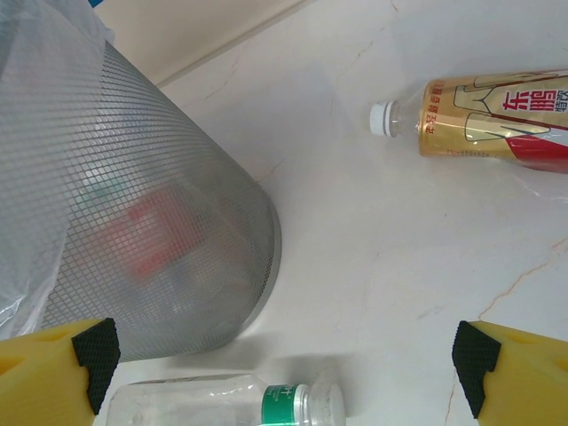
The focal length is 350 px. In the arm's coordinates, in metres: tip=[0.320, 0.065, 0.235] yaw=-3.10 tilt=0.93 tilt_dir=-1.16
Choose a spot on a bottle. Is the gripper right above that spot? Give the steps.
Bottle: at (216, 399)
Spot straight below the gripper: (405, 347)
Offset right in the image: about -0.161 m
Offset up in the image: about -0.043 m
Image right, in the arm's axes = (cos(yaw), sin(yaw)) = (cos(-3.10), sin(-3.10)) = (-0.999, -0.042)
Image up, in the arm's axes = (-sin(yaw), cos(yaw)) = (0.042, -0.999)
Move = offset right * image right + offset up * image up = -0.161 * (-0.999, -0.042) + (-0.043) * (0.042, -0.999) = (0.159, 0.050) m
Target = tip + move = (0.320, 0.065) + (0.159, 0.050) = (0.479, 0.115) m
Length of the move = sqrt(0.159^2 + 0.050^2) = 0.167 m
Lined up (within 0.02 m)? 0.167 >= 0.02, so no
